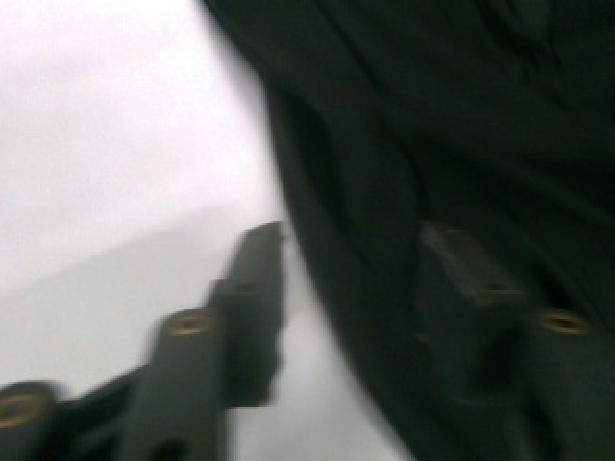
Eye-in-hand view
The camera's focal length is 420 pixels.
(1) What's the distance to pixel (477,52) from the camera position?
A: 0.23 metres
B: 0.08 metres
C: 0.39 metres
D: 0.13 metres
Solution: A
(2) Would you say the fabric at (498,145) is behind pixel (366,440), depth-wise, from the camera's view?
A: Yes
B: No
Solution: A
(3) For the log: distance between the fabric at (498,145) and pixel (122,350)?
A: 0.09 metres
B: 0.19 metres
Solution: B
(4) the depth at pixel (331,296)?
A: 0.07 metres
B: 0.04 metres
C: 0.13 metres
D: 0.02 metres
Solution: C
